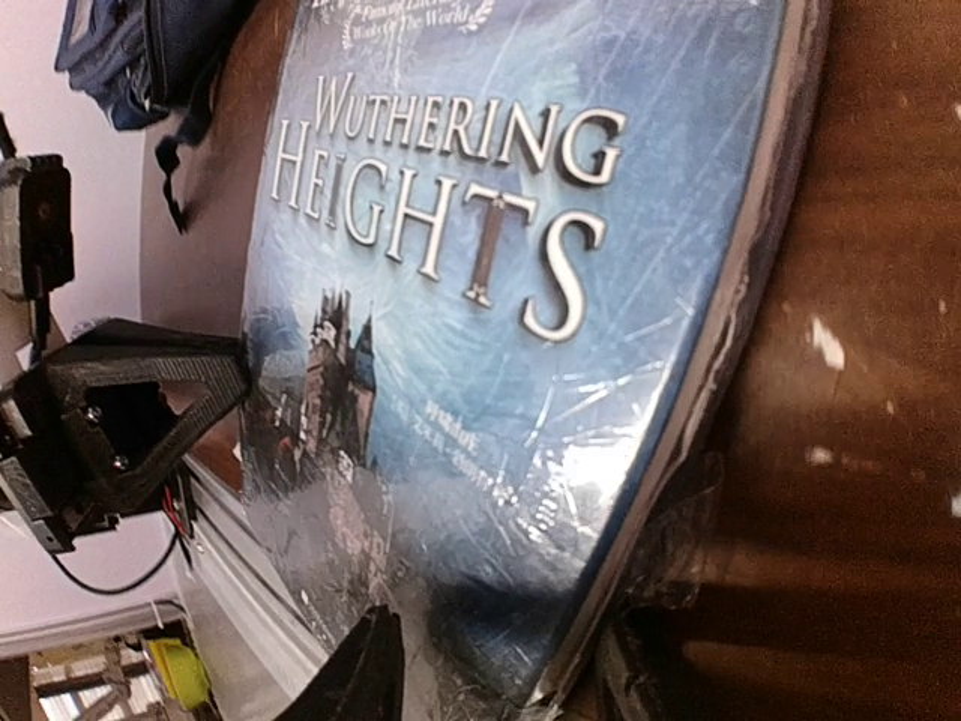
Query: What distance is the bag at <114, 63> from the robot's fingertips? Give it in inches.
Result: approximately 16.7 inches
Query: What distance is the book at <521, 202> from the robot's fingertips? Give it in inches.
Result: approximately 3.1 inches
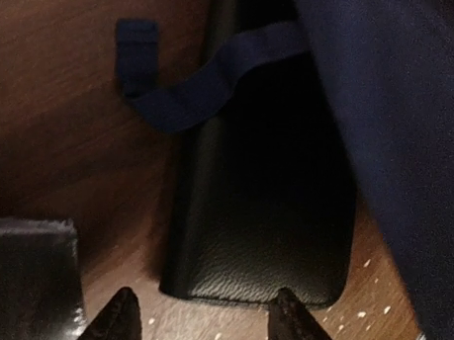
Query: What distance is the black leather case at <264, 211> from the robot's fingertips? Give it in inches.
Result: approximately 3.1 inches
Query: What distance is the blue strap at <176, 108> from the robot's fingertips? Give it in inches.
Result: approximately 4.0 inches
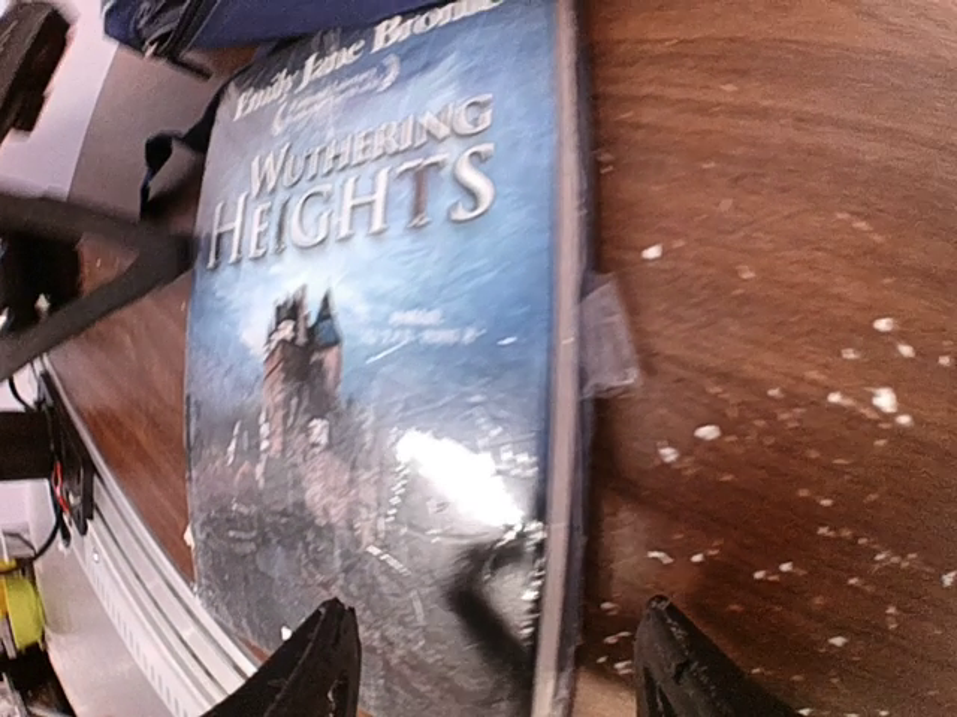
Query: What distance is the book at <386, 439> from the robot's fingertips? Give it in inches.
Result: approximately 1.9 inches
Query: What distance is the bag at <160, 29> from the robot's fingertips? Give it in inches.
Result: approximately 10.0 inches
